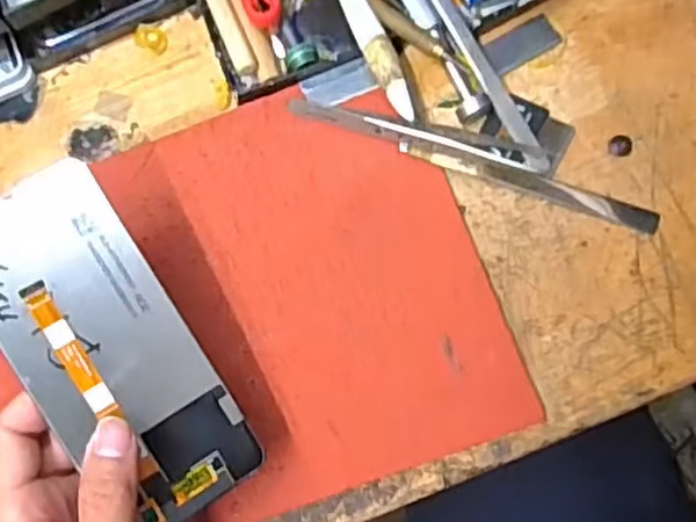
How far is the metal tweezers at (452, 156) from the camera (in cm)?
37.3
